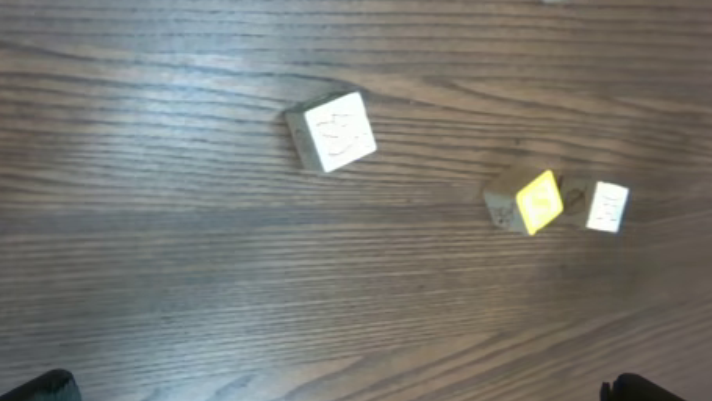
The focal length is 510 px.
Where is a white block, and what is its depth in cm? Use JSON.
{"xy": [329, 122], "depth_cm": 23.6}
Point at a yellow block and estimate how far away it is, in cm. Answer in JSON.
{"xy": [539, 199], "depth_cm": 30.0}
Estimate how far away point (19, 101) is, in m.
0.210
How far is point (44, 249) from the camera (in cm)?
22.4
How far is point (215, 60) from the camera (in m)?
0.239
